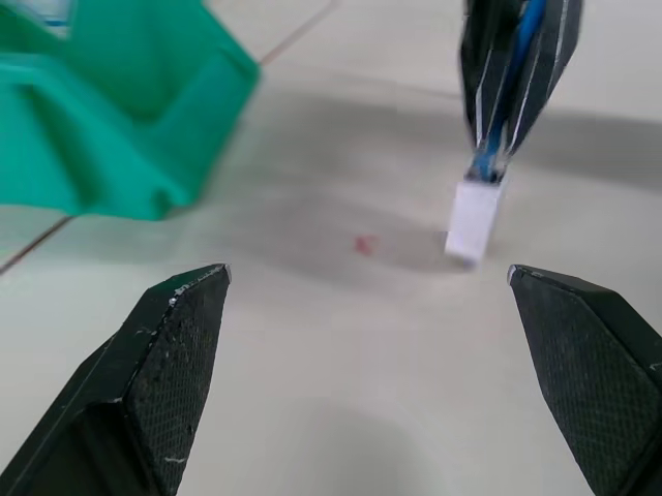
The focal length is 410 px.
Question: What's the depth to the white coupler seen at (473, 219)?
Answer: 16 cm

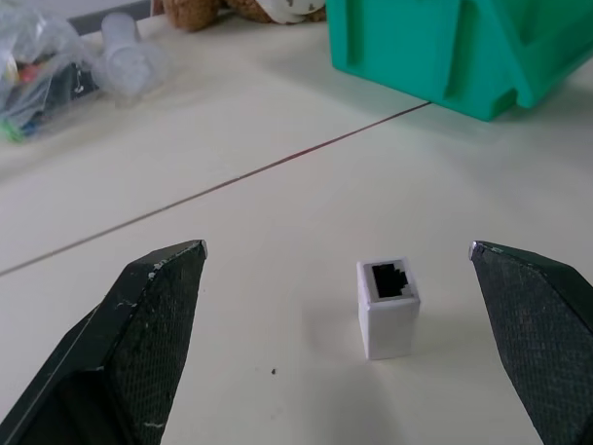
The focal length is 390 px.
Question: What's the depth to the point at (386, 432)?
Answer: 12 cm

